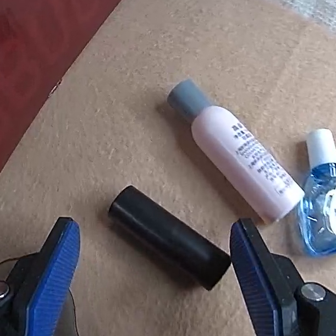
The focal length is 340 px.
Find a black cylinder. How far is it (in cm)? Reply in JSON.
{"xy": [168, 245], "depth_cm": 12.5}
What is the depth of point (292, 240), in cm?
13.5
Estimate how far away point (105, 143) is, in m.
0.157
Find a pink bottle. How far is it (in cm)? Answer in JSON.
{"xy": [234, 157], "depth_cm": 13.2}
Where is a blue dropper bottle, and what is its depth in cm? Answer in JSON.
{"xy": [331, 207], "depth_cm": 12.3}
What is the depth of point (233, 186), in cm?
14.6
